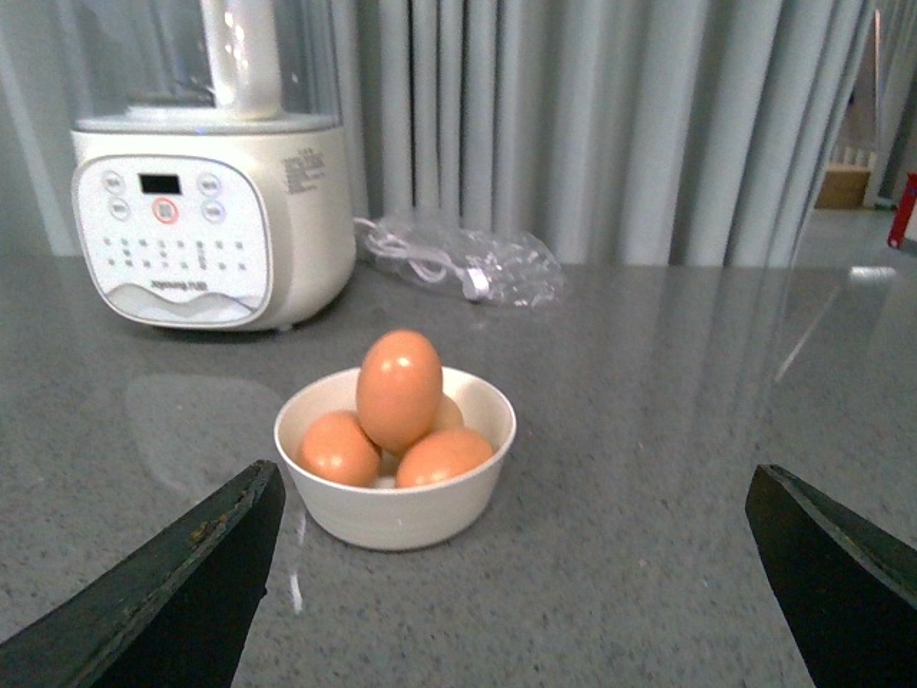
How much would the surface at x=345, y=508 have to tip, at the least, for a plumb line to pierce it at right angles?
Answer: roughly 74°
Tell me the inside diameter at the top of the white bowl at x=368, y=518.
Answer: roughly 11.2 cm
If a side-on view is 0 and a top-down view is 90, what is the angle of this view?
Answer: roughly 24°
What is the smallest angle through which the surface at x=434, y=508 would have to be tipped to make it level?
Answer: roughly 74°
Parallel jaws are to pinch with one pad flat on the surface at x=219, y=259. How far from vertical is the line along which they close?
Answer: roughly 89°
